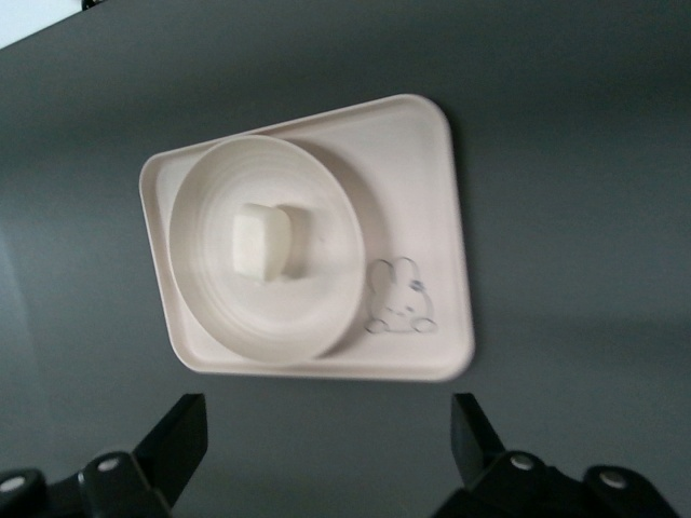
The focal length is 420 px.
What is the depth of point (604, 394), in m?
0.295
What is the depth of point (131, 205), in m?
0.429
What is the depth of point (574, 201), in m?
0.281
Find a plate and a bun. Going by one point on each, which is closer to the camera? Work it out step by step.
Plate: pixel (206, 270), depth ≈ 40.0 cm
Bun: pixel (266, 243), depth ≈ 31.8 cm
Depths: 31.8 < 40.0
Closer: bun
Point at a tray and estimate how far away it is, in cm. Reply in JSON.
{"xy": [420, 194], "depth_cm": 31.7}
